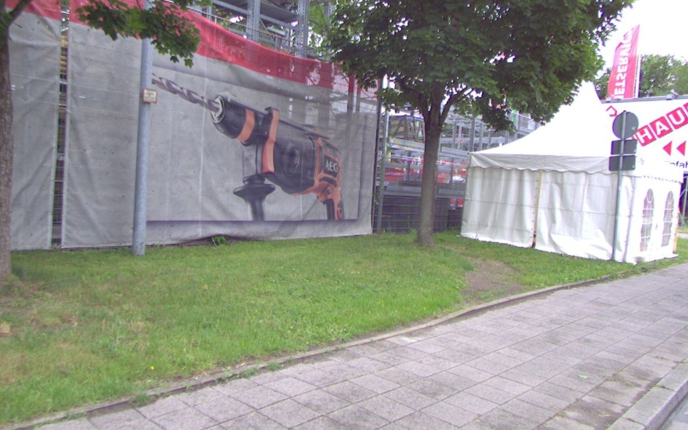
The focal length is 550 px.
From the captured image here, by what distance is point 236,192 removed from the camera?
34.3 ft

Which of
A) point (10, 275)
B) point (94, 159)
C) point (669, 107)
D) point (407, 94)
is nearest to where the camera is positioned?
point (10, 275)

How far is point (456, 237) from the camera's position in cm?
1474

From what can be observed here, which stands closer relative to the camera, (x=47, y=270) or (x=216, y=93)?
(x=47, y=270)

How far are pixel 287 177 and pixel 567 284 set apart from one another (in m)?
5.56

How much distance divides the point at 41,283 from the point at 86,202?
297cm

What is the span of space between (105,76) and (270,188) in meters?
4.00

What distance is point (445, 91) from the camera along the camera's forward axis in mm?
12380

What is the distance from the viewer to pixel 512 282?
9.02m

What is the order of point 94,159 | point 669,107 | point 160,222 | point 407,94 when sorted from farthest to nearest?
point 669,107
point 407,94
point 160,222
point 94,159

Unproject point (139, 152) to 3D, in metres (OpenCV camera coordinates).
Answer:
(-3.15, -0.93, 8.12)

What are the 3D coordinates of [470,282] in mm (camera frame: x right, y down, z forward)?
(1905, 989, 8694)

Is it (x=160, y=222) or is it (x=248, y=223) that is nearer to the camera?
(x=160, y=222)

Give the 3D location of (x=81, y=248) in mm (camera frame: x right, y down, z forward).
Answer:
(-4084, 508, 8125)

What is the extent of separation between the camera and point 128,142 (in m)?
8.63

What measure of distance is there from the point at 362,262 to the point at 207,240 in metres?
3.04

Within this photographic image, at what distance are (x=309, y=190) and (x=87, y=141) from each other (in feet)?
17.0

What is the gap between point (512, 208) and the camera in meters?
14.8

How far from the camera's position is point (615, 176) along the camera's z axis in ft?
43.7

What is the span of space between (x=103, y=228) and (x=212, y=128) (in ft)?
8.95

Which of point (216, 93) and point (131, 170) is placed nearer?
point (131, 170)

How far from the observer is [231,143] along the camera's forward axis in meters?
10.3

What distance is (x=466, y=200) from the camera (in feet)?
51.2
